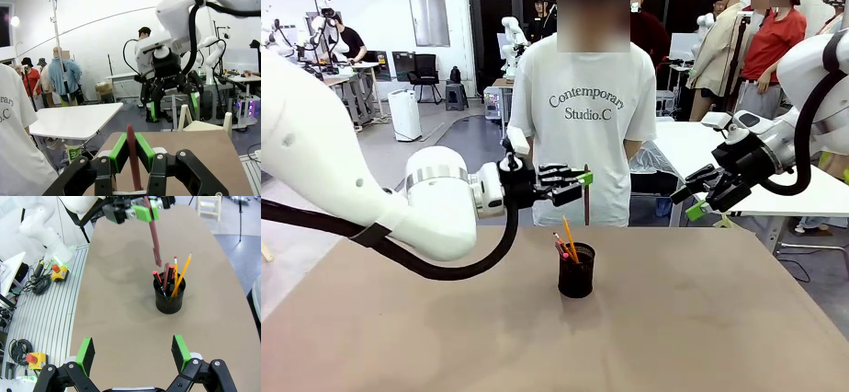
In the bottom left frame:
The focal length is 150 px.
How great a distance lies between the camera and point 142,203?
0.794ft

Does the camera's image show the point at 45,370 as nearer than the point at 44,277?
Yes

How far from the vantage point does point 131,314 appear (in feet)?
1.494

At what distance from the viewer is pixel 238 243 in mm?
1746

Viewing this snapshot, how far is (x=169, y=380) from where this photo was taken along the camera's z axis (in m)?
0.332

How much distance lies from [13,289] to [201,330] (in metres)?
1.812

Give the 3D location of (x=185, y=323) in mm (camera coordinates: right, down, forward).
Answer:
(158, 73, 404)

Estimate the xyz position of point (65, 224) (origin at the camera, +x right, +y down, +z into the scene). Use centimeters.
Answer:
(-89.2, -100.7, 172.2)

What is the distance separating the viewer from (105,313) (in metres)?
0.475

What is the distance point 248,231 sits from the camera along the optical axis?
1852 mm

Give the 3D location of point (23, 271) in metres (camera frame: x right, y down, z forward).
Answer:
(-1.238, -0.312, 1.378)

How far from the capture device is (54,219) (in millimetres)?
1537

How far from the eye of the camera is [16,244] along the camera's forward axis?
1.525 m

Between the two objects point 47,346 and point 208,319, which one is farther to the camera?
point 47,346

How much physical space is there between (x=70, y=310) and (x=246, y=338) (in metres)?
0.729

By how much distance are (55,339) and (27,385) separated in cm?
26.0

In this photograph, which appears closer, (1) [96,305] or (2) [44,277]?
(1) [96,305]

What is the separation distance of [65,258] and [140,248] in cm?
51.0

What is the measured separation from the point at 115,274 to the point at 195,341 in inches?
14.34

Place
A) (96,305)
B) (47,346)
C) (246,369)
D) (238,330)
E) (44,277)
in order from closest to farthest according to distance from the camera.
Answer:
(246,369) → (238,330) → (96,305) → (47,346) → (44,277)

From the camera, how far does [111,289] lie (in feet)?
1.711

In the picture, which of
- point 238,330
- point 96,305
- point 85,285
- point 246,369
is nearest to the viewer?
point 246,369

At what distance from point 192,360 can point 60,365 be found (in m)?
0.615
